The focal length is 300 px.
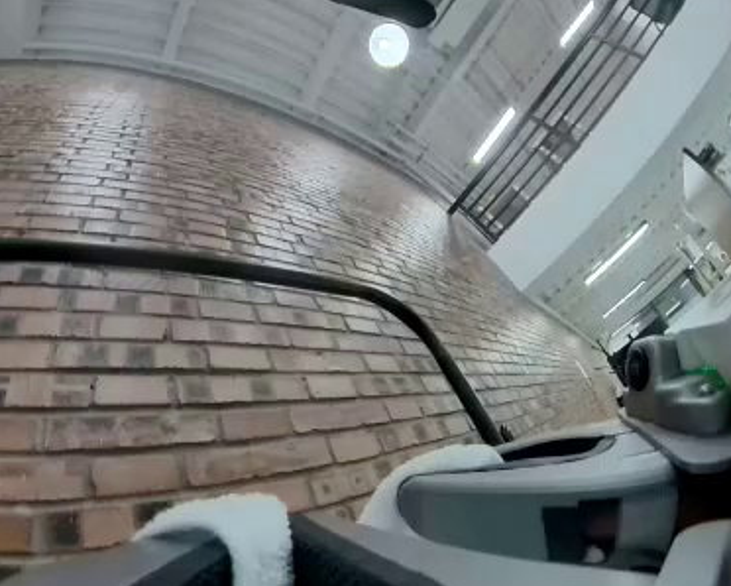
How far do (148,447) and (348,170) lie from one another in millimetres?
2496

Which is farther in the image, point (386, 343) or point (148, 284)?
point (386, 343)

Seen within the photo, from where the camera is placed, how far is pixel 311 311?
0.709 m

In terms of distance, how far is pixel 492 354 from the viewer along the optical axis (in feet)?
4.460

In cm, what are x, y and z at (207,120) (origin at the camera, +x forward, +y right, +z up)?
(164.7, -89.7, 113.6)

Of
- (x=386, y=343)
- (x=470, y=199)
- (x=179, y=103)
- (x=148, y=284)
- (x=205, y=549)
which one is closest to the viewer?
(x=205, y=549)

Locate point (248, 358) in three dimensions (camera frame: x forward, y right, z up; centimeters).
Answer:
(48.6, -20.4, -11.2)

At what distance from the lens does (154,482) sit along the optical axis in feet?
0.802

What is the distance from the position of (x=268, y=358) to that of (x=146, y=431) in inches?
10.19

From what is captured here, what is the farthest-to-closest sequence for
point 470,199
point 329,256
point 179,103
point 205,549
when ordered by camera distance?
point 470,199, point 179,103, point 329,256, point 205,549

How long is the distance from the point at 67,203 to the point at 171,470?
686 millimetres

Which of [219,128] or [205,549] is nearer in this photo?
[205,549]

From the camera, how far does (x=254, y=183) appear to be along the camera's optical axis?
1.156m

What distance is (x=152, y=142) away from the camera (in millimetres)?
993

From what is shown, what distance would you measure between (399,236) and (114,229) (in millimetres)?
1437

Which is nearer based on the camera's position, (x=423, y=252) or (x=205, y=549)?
(x=205, y=549)

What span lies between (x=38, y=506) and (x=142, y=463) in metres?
0.140

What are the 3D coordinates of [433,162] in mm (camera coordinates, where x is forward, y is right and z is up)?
(4957, 1126, 2097)

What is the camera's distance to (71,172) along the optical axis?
1.908ft

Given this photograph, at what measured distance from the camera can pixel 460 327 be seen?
51.80 inches

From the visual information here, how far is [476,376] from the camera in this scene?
3.537 ft

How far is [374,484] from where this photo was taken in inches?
17.63

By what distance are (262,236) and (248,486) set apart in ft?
2.305
